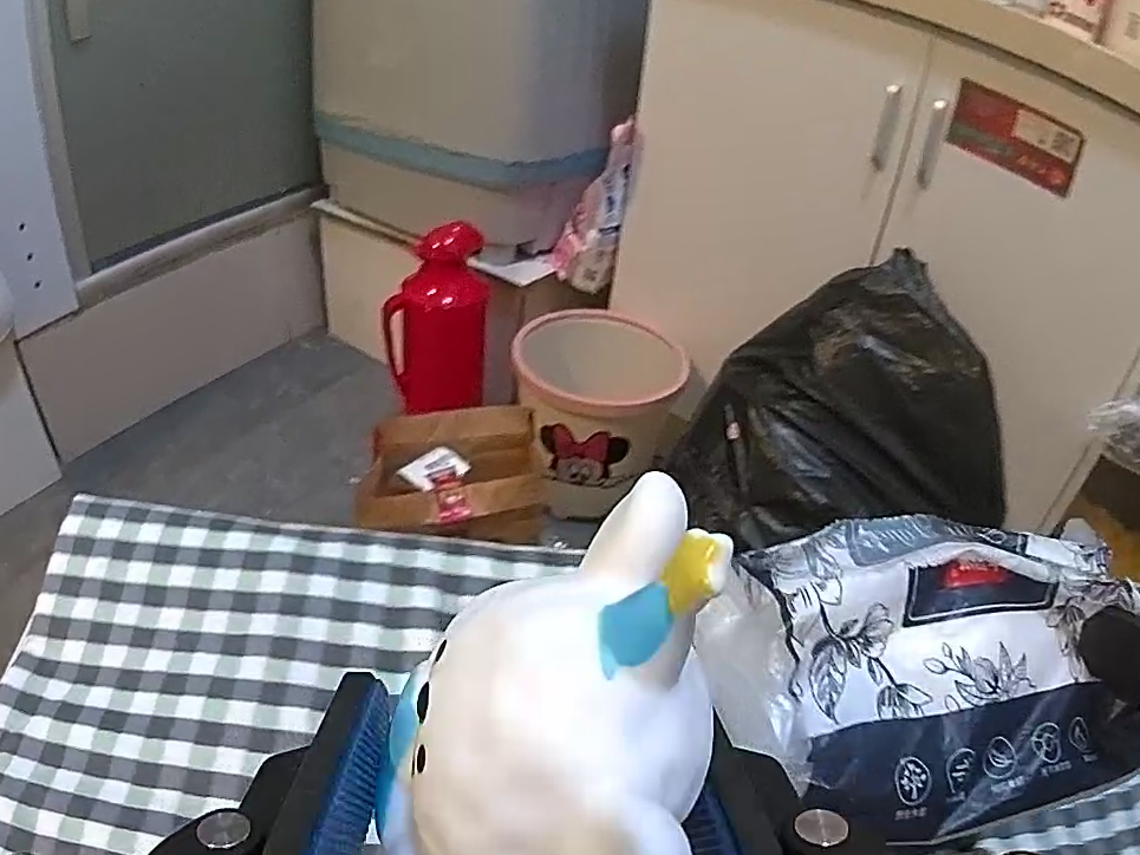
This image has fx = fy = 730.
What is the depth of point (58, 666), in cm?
24.6
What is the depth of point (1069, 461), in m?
0.681
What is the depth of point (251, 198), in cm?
112.5
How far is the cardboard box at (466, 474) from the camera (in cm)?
75.9
